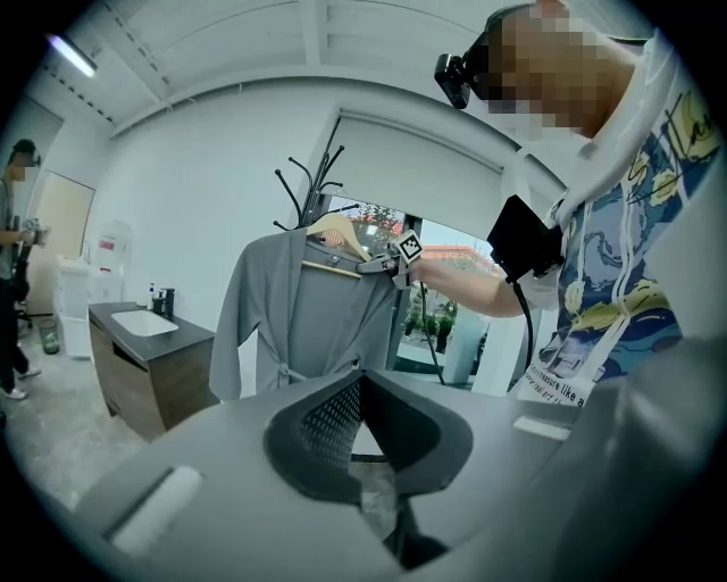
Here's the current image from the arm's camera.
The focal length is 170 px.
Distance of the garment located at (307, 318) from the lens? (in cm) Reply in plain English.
Somewhere near 46.9cm.
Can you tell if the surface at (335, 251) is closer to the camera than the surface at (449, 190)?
yes
